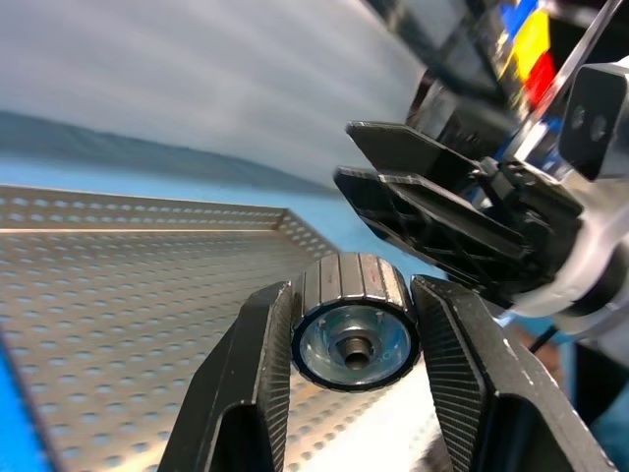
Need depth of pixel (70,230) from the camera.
That's 13.2 in.
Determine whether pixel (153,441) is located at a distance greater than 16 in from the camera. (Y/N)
N
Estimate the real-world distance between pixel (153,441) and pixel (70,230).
I get 8.4 in.
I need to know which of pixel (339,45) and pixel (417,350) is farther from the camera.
Pixel (339,45) sits farther back.
